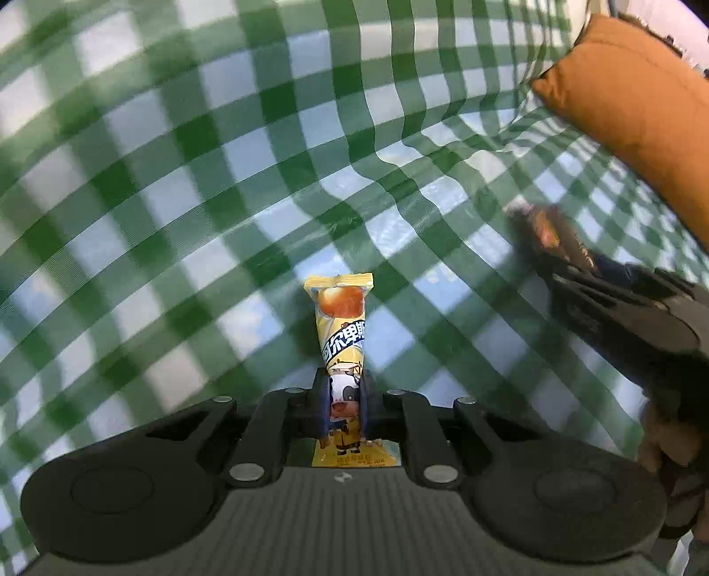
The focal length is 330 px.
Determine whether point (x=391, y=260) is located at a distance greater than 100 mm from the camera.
yes
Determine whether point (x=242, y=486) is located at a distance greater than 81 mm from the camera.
no
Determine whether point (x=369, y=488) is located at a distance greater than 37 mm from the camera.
yes
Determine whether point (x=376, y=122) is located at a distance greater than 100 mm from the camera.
yes
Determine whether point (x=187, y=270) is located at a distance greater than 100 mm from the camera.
yes
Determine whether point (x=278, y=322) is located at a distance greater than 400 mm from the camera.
no
